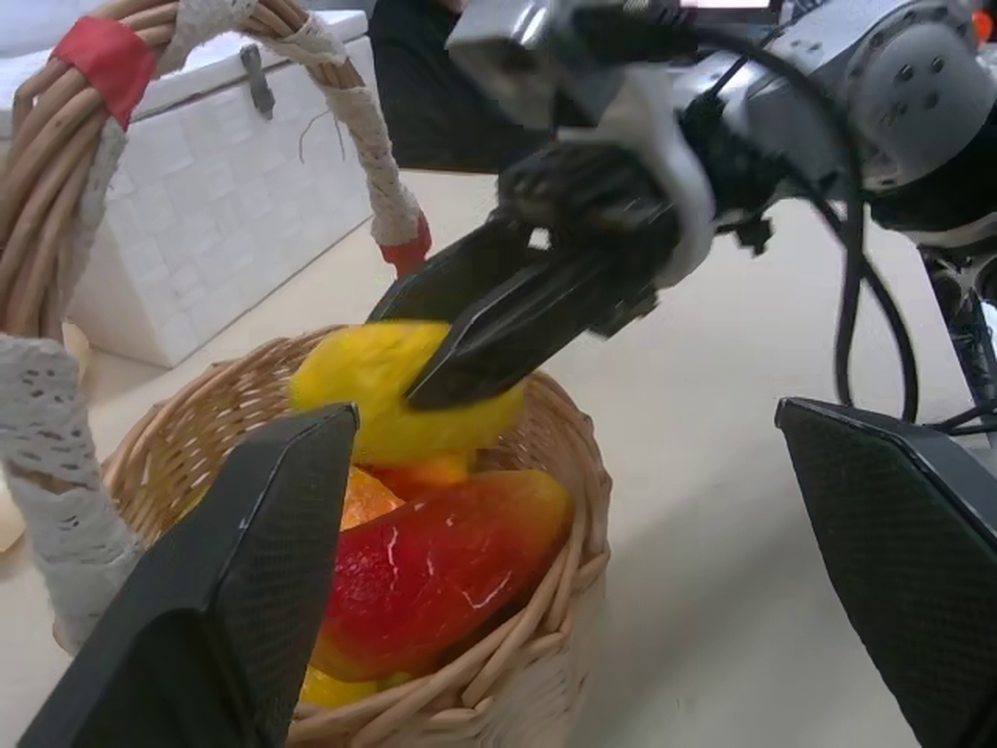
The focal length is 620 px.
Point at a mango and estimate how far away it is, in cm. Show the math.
Position in the image: (424, 572)
Endpoints: (405, 504), (467, 635)
Apparent size = sqrt((467 - 405)**2 + (635 - 504)**2) = 145 px
Actual size ~ 4.2 cm
Depth = focal length * actual size / apparent size = 620 * 4.2 / 145 = 18.0 cm
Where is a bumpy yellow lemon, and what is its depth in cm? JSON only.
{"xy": [365, 365], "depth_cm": 17.7}
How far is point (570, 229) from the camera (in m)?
0.186
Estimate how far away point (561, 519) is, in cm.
20.0
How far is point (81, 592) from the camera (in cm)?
12.8
